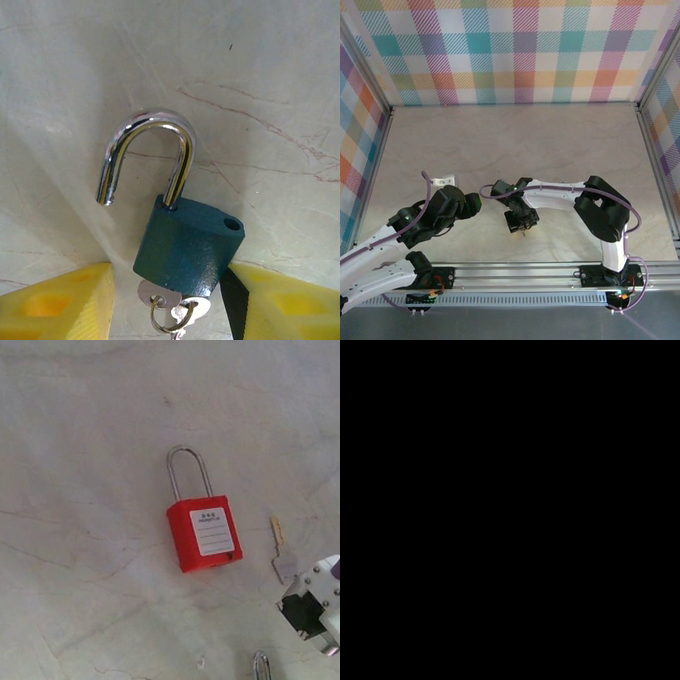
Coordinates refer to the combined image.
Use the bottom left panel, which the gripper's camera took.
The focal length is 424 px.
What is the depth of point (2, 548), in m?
0.24
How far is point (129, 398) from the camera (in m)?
0.30
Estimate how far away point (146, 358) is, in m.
0.32
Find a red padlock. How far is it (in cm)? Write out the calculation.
Pixel: (204, 533)
Edge pixels: (167, 513), (226, 499)
Size in pixels = sqrt((226 - 167)**2 + (513 - 499)**2) = 61 px
True size ~ 4.1 cm
Depth = focal length * true size / size in pixels = 424 * 4.1 / 61 = 28.5 cm
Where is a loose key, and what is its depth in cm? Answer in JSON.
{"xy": [283, 557], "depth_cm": 31.9}
